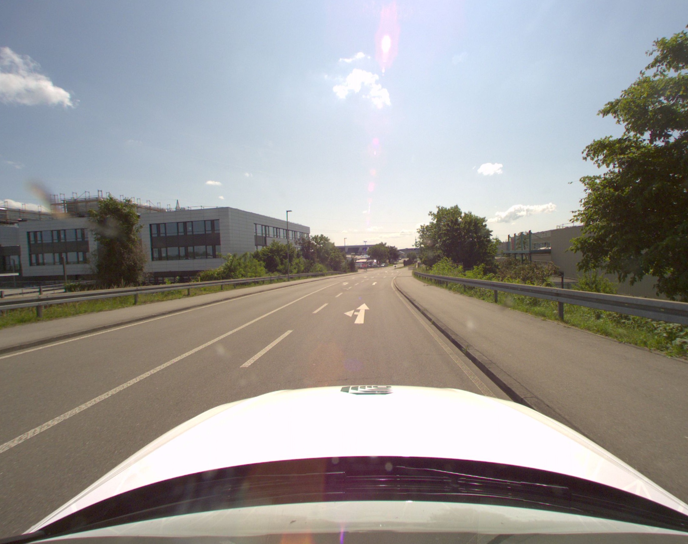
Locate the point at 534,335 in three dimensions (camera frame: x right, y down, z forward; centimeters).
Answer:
(360, 118, 567)

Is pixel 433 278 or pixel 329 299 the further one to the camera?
pixel 433 278

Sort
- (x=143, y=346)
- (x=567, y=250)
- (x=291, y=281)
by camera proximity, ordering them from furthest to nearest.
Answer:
(x=291, y=281), (x=567, y=250), (x=143, y=346)

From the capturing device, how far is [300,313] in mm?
10680

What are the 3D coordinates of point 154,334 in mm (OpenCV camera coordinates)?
(-4567, 1485, 7832)

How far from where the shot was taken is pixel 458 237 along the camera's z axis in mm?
32125

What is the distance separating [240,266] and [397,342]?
2350 cm

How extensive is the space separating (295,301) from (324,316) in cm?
482

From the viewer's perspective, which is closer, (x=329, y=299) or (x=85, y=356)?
(x=85, y=356)

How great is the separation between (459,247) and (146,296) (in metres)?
26.4

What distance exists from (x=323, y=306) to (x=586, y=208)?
9.66 m

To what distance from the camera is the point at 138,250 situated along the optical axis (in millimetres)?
17187

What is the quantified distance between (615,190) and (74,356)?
1280cm

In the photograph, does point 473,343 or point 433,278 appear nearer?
point 473,343

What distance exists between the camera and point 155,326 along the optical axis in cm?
896

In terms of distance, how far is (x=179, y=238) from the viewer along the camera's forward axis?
57.1 metres

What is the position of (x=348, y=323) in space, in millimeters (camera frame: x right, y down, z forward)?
(150, 1393, 8502)

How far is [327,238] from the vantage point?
64015 millimetres

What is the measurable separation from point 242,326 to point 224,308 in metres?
4.53

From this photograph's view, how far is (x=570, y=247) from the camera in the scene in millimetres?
9267

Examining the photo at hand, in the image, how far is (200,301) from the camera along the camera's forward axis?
47.7 ft

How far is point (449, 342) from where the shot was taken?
20.3 feet

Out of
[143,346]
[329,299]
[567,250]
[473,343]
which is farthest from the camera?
[329,299]
